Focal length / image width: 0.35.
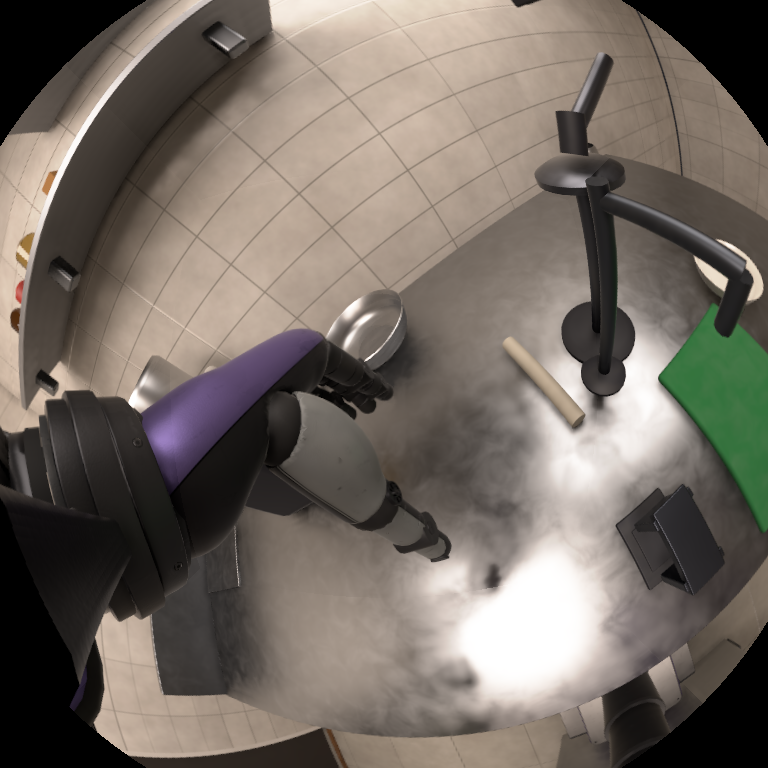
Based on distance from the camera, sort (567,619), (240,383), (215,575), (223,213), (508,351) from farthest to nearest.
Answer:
(215,575) > (223,213) > (508,351) > (567,619) > (240,383)

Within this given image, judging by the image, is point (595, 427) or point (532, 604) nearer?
point (532, 604)

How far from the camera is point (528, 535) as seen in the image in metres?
0.34

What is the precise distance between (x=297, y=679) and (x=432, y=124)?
158.6cm

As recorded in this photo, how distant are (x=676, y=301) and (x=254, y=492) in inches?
39.22

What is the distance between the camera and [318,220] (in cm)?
69.8

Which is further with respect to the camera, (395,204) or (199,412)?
(395,204)

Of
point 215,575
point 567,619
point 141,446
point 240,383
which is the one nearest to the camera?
point 141,446

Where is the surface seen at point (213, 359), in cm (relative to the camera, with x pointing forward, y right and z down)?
(89.0, -64.7, -9.3)

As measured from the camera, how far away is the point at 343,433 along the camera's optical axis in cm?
13.4

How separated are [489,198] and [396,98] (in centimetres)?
47.7

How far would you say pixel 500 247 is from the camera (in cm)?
69.0

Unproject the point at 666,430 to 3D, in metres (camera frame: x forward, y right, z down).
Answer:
(0.261, 0.451, 0.074)

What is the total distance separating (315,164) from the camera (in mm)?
577

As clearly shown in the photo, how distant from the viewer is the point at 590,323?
413 millimetres

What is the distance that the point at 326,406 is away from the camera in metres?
0.14

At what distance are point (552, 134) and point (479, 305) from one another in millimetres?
881

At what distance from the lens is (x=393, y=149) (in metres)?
0.60

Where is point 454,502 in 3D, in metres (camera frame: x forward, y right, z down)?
(0.443, 0.126, 0.211)

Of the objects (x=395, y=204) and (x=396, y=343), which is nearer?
(x=396, y=343)

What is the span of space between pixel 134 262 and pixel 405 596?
1.16 metres

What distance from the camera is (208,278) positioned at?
2.287 feet

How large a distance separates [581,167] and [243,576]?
1199mm
